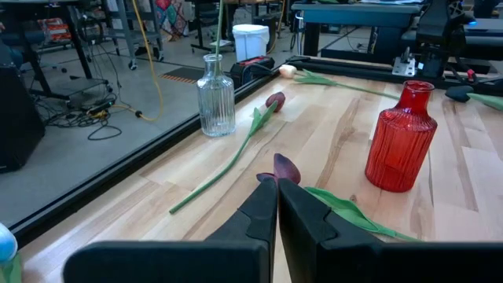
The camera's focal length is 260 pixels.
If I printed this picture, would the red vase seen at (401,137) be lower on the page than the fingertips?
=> No
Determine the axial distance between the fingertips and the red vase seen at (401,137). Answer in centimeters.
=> Around 17.0 centimeters
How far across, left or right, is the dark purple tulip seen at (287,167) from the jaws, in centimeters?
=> Right: 2.9 centimeters
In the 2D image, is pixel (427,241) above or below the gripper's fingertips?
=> Below
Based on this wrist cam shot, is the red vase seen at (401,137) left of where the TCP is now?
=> No
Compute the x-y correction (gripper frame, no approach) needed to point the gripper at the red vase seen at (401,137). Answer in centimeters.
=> Right: 15.3 centimeters / down: 3.4 centimeters
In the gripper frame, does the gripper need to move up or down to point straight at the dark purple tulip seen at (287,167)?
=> Down
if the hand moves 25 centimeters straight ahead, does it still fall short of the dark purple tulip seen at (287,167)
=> No
